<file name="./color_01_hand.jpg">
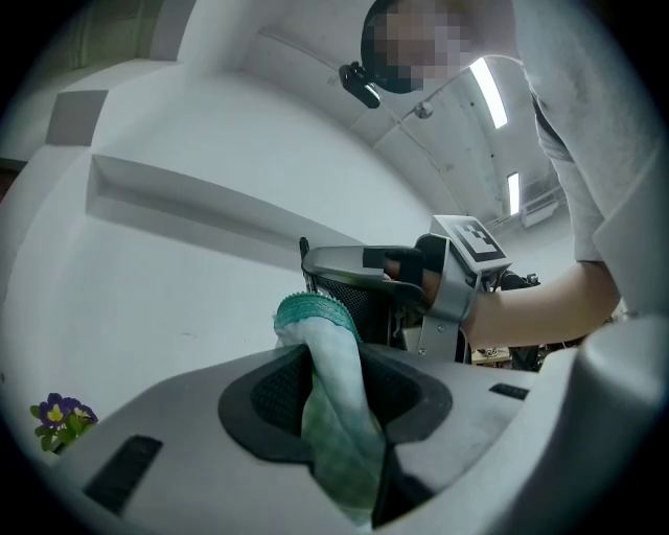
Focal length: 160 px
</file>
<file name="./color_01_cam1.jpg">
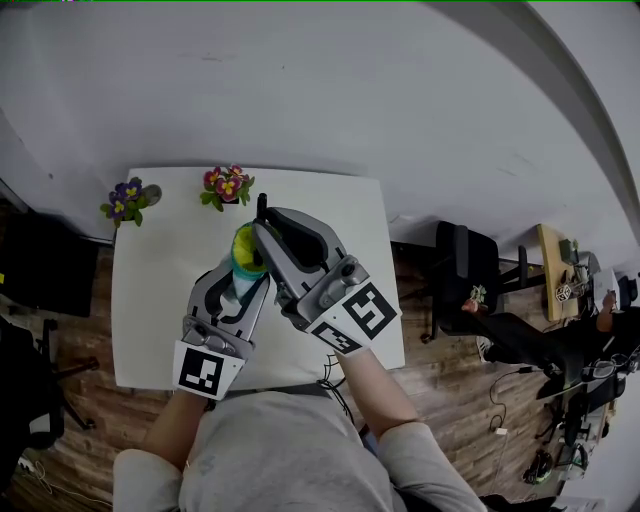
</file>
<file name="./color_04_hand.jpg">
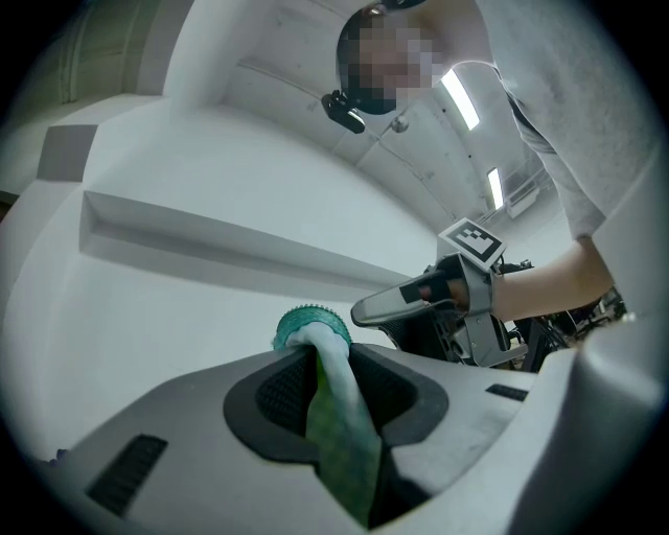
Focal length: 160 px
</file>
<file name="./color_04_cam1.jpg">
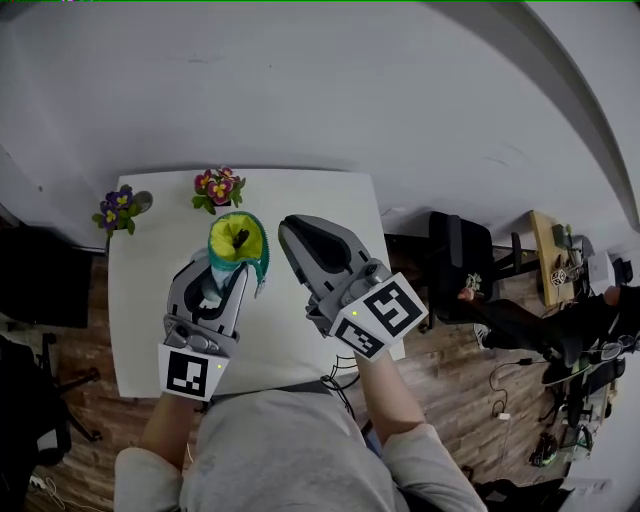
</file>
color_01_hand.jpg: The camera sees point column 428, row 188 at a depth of 2226 mm.
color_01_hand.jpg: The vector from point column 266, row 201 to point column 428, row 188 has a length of 2696 mm.
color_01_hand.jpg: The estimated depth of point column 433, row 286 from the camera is 114 mm.
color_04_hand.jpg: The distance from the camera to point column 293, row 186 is 776 mm.
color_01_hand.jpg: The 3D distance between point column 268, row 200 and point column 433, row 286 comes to 552 mm.
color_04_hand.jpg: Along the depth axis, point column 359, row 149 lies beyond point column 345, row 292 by 875 mm.
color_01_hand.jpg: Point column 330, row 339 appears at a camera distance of 97 mm.
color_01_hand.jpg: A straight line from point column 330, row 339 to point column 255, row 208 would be 566 mm long.
